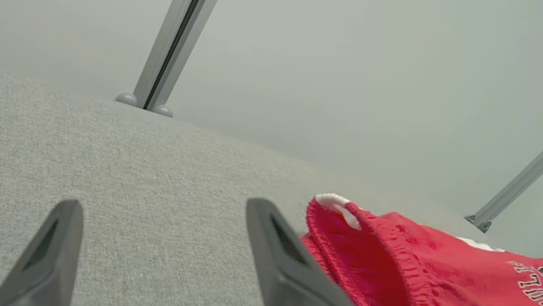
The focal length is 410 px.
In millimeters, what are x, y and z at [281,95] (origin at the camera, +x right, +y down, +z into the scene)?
(18, -108, 823)

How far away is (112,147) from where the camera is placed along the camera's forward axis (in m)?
0.293

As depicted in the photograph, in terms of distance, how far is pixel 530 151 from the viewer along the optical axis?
1.198 m

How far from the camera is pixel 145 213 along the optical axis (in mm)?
246

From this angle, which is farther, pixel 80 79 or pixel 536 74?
pixel 536 74

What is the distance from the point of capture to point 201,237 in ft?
0.848

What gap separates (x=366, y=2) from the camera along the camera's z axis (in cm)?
78.1

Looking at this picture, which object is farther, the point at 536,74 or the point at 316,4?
the point at 536,74

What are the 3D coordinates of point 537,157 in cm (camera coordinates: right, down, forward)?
(67.7, 1.5, 122.0)

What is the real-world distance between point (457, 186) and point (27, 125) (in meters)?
1.130

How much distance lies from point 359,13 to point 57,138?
647mm

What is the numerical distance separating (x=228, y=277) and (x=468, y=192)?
3.661 ft

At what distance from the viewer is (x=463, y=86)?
98.3 cm

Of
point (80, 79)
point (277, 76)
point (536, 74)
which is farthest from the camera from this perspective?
point (536, 74)

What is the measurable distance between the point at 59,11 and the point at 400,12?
593mm

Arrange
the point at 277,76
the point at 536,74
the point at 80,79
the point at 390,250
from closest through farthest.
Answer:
the point at 390,250 → the point at 80,79 → the point at 277,76 → the point at 536,74

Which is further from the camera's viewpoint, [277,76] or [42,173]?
[277,76]

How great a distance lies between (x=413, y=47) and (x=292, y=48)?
249 mm

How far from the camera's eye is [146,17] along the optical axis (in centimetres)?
64.2

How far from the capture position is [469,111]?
3.385 feet

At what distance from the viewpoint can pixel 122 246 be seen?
21.2 cm

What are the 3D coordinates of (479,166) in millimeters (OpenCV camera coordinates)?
(513, 38, 1162)

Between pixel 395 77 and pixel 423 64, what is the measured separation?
6.0 centimetres
